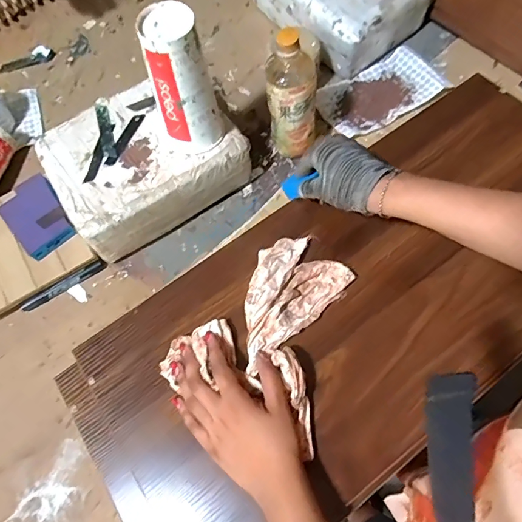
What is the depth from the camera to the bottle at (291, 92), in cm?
62.0
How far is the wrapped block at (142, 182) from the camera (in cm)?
65.0
